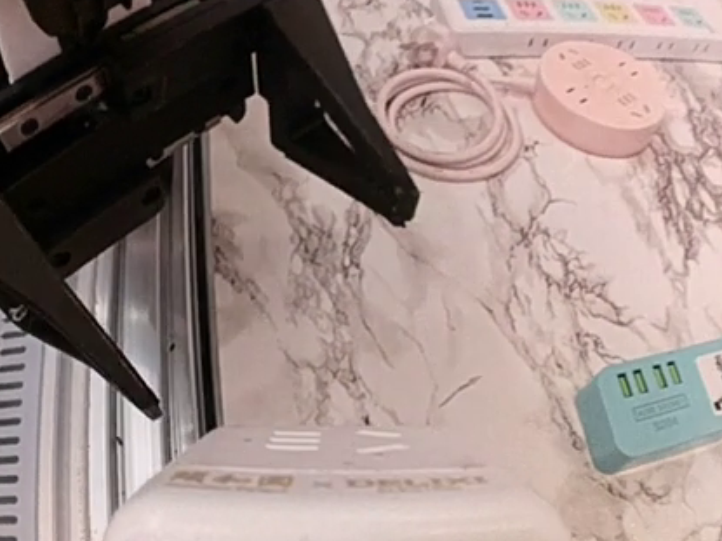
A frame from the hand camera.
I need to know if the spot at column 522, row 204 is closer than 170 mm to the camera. No
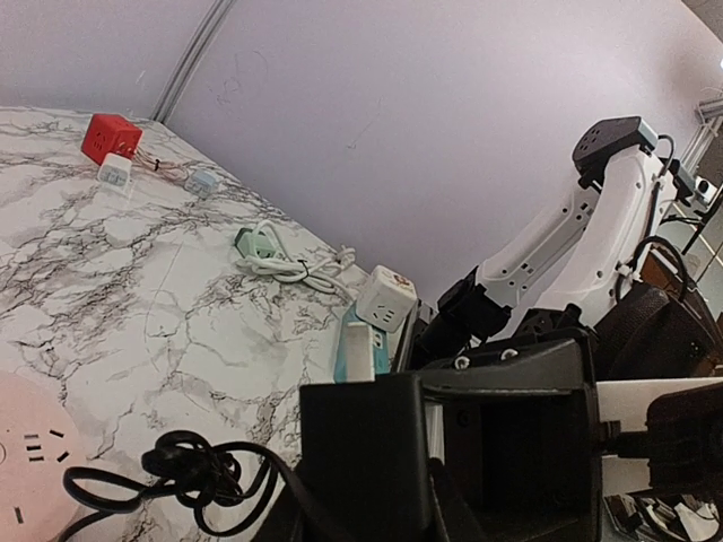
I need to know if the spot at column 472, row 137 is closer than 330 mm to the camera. No
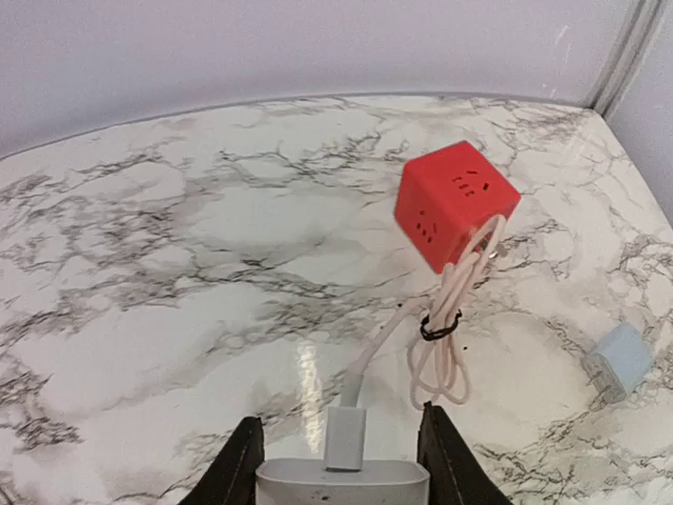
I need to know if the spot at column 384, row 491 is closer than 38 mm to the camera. No
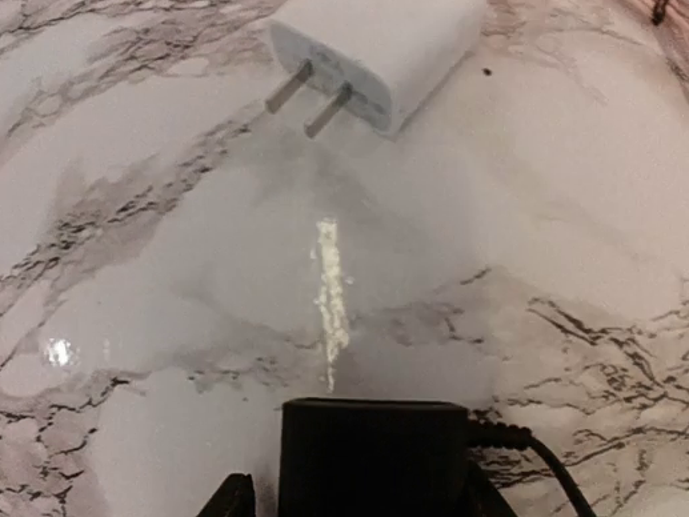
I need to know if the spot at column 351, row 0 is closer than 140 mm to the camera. Yes
